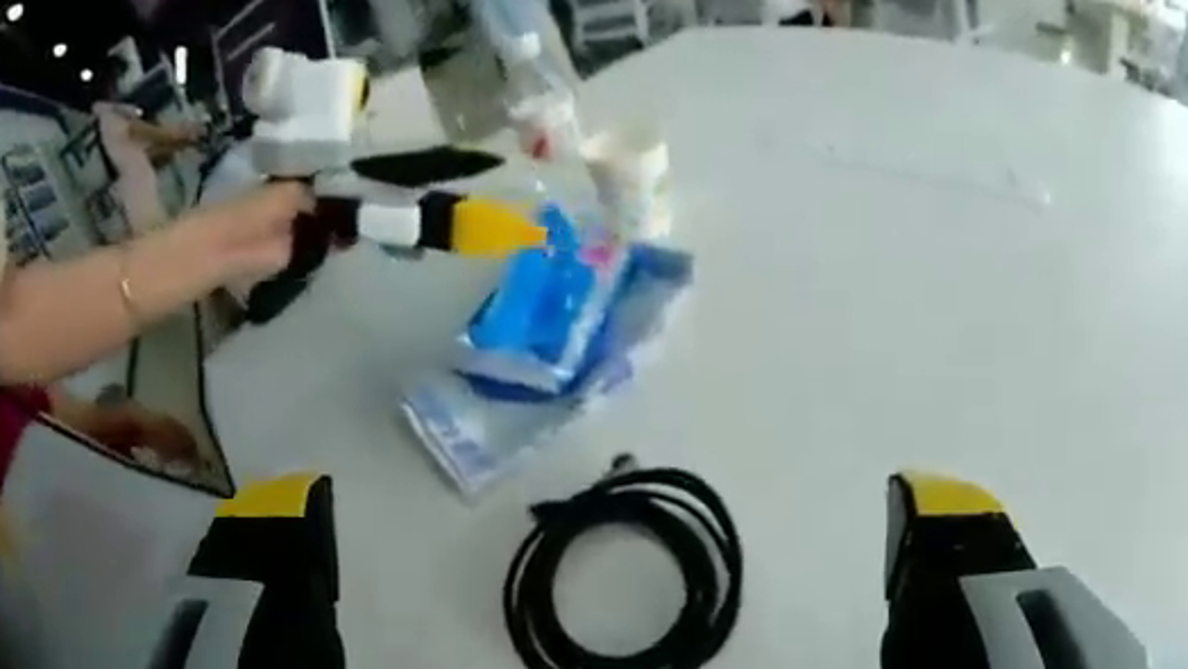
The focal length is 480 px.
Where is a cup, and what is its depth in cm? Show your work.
Location: (629, 162)
Edge pixels: (597, 187), (667, 182)
Span in pixels = √((667 − 597)² + (187 − 182)²) = 70 px
True span ≈ 5.5 cm
Distance = focal length × true span / span in pixels = 480 × 5.5 / 70 = 37.7 cm
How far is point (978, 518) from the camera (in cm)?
6.5
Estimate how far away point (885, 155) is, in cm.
41.3
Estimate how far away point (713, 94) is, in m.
0.639
